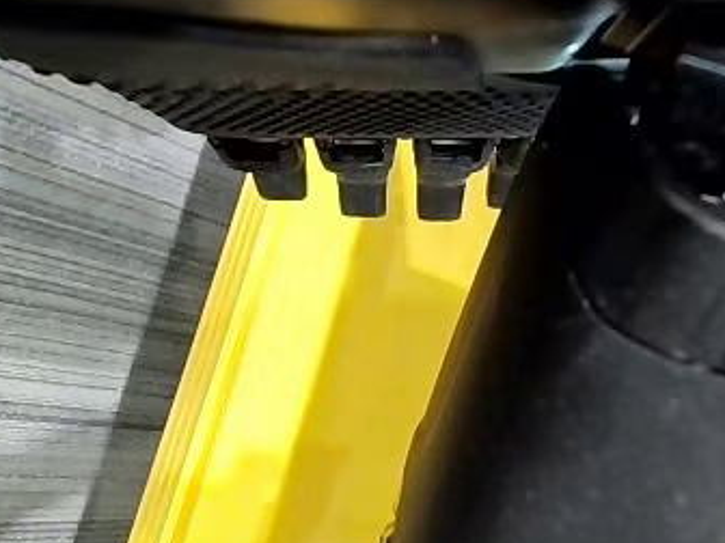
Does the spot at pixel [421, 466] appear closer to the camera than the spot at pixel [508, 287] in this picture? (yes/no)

No.

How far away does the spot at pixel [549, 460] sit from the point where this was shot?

About 8 centimetres.

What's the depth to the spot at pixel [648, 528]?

About 8 centimetres.

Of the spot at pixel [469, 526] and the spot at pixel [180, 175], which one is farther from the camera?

The spot at pixel [180, 175].

